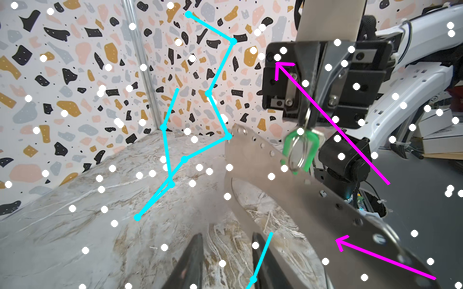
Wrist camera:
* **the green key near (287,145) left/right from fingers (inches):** 1.5 right
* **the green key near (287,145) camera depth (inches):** 4.2
